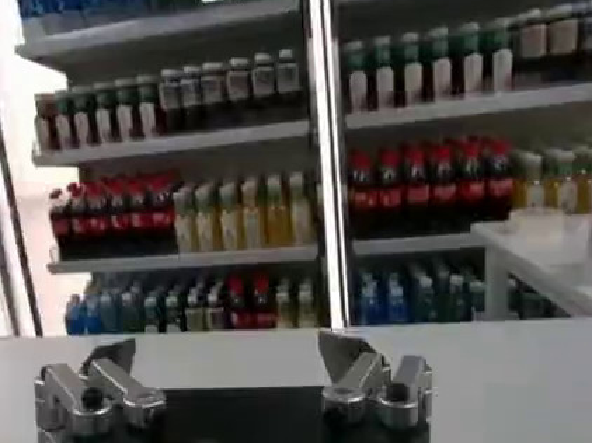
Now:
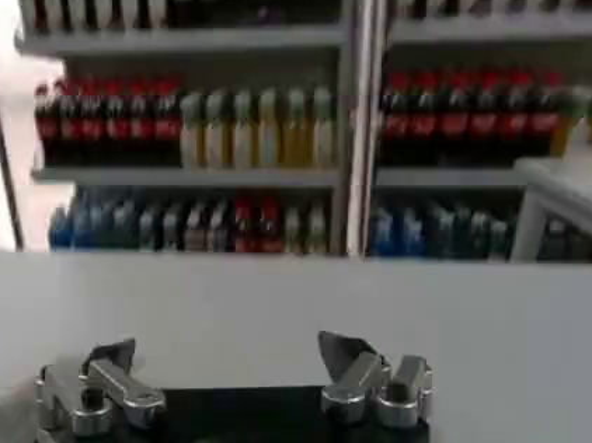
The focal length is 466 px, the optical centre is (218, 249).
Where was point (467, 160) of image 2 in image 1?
[436, 226]
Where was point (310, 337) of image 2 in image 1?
hidden
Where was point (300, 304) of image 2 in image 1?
[218, 371]
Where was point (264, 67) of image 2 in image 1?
[251, 157]
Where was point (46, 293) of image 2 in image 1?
[25, 373]
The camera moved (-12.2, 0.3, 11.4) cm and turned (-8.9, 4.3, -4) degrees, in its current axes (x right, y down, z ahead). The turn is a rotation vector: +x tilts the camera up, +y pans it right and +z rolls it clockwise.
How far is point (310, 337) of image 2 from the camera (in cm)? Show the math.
Same point in image 1: hidden, so can't triangulate
Depth ≈ 37.7 cm
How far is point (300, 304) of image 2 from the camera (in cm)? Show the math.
Same point in image 1: (218, 371)
Lens distortion: small
Corrected for the turn = (218, 371) rotated by (8.9, -4.3, 4) degrees = (178, 295)
Shift in x = 178 - 300 = -122 px
Pixels from centre = 178 - 218 = -40 px
Depth = (focal length × move right - pixels from centre × move ahead) / shift = (466 × (-12.2) - (-40) × 11.4) / (-122) = (-5685.2 - (-456)) / (-122) = -5229.2 / (-122) = 42.9 cm
